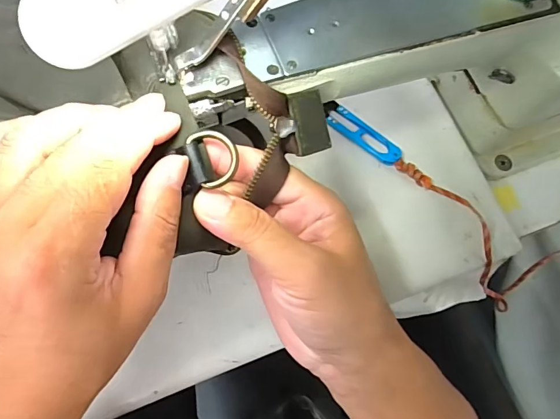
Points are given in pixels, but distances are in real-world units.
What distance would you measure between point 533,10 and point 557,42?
0.032 meters

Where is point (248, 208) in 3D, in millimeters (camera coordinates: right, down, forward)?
(-16, -1, 210)

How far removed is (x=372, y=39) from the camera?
0.238 meters

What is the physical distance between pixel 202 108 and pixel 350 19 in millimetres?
98

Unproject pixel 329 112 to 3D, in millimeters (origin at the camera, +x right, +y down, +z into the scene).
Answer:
(43, -86, 372)

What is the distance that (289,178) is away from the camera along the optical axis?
22.3cm

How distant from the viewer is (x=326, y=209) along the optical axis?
22.5cm

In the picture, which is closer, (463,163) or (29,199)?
(29,199)

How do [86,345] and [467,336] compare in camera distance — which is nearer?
[86,345]

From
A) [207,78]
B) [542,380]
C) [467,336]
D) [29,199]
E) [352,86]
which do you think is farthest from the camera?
[467,336]

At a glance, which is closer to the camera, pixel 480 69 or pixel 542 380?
pixel 480 69

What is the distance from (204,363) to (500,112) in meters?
0.293

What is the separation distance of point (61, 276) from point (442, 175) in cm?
30.2

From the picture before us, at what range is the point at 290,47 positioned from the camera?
23.1 cm

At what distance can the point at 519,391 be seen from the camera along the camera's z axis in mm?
767

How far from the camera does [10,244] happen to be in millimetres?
151

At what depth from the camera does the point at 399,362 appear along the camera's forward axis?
0.224 m

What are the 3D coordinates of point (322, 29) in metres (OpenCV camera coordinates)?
(0.024, -0.102, 0.236)

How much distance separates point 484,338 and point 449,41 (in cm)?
83.1

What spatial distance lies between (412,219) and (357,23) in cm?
16.9

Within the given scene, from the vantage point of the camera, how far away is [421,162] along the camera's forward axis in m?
0.364

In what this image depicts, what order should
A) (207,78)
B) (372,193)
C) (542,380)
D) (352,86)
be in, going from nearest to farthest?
(207,78), (352,86), (372,193), (542,380)

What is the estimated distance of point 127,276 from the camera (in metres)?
0.181
